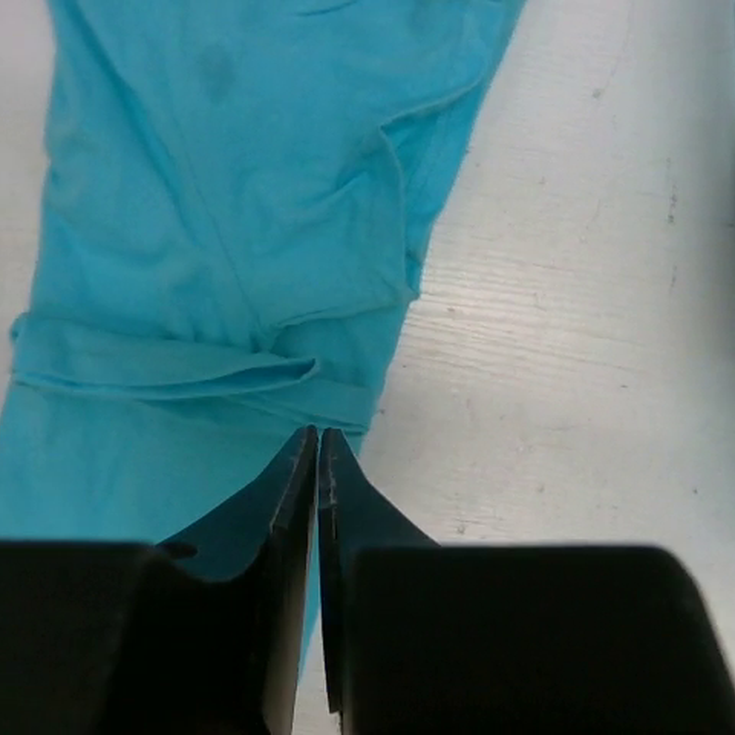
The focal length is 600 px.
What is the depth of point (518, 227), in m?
0.308
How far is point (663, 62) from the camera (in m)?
0.301
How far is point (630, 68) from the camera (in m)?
0.301
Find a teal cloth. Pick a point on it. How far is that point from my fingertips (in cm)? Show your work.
Where the fingertips would meet: pixel (318, 443), depth ≈ 14.9 cm
Teal cloth: pixel (256, 156), depth ≈ 29.4 cm
Forward = object depth - fingertip depth = 29.4 - 14.9 = 14.5 cm
Right of the fingertips ≈ -3.7 cm
Down from the fingertips ≈ -12.5 cm
Total distance = √(forward² + right² + down²) = √(14.5² + (-3.7)² + (-12.5)²) = 19.5 cm
